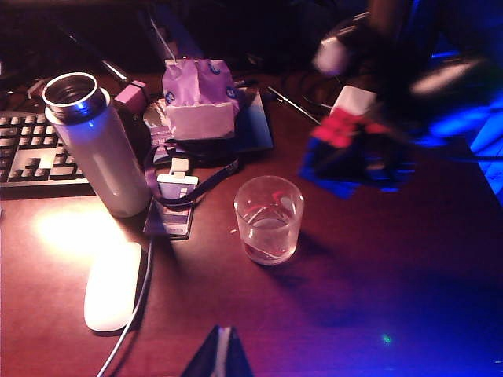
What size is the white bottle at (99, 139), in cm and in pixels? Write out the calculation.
True span ≈ 20.1 cm
Edges: (58, 76), (144, 208)
Span in the image = √((144 - 58)² + (208 - 76)²) = 158 px
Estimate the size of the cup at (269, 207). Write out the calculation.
True span ≈ 11.5 cm
Edges: (269, 176), (269, 265)
Span in the image = 265 - 176 = 89 px
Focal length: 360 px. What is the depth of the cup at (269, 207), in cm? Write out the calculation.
Distance from the camera = focal length · true span / span in the image = 360 · 11.5 / 89 = 46.5 cm
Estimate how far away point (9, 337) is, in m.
0.413
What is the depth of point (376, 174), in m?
0.290
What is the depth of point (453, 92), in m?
0.270
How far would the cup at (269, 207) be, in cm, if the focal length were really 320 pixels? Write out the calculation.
Distance from the camera = focal length · true span / span in the image = 320 · 11.5 / 89 = 41.3 cm
